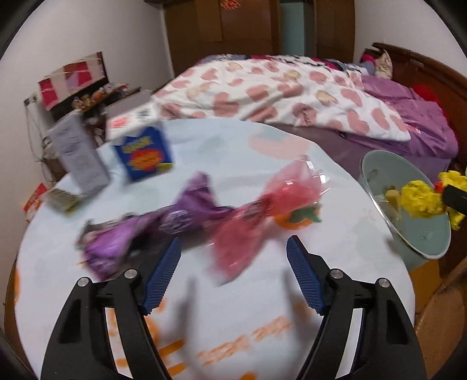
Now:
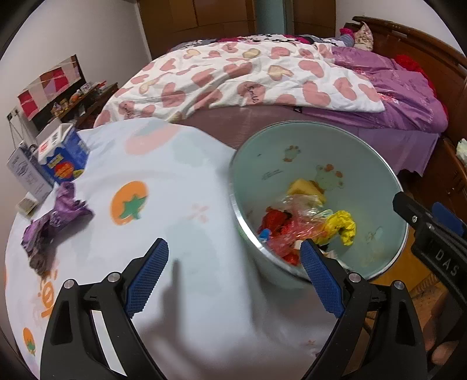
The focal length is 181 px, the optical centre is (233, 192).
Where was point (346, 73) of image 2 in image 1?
[379, 104]
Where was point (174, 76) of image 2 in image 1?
[227, 86]
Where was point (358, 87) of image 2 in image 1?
[390, 118]
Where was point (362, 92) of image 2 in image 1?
[393, 122]
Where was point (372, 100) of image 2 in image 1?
[401, 130]
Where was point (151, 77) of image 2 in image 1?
[194, 84]
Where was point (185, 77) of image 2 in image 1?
[238, 89]
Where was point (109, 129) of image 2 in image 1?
[200, 124]
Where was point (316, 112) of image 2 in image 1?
[357, 138]
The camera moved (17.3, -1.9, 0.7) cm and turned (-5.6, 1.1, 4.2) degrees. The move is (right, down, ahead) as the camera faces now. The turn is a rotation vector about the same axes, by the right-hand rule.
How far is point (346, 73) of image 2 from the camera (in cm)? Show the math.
In image 1: (379, 104)
Lens distortion: too large to triangulate
Estimated depth ~ 53.9 cm
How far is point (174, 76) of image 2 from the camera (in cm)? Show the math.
In image 1: (227, 86)
Lens distortion: too large to triangulate
Estimated depth ~ 62.4 cm
